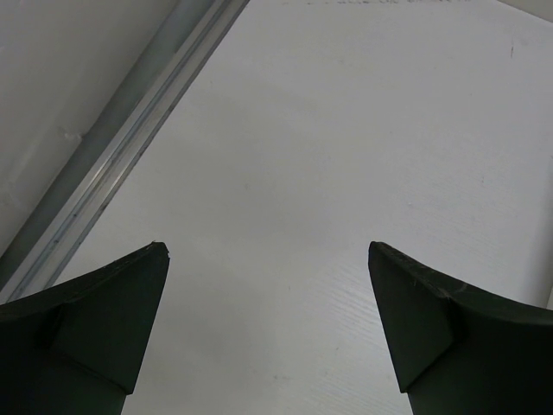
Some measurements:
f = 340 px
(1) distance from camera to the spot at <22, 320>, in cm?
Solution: approximately 6.9 cm
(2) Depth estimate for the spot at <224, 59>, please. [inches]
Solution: approximately 14.0 in
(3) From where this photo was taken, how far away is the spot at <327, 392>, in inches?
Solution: approximately 10.6 in
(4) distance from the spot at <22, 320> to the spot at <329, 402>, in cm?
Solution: approximately 25.2 cm
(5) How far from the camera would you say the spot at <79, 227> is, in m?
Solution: approximately 0.298 m
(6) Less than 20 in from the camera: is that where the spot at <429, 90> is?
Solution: yes
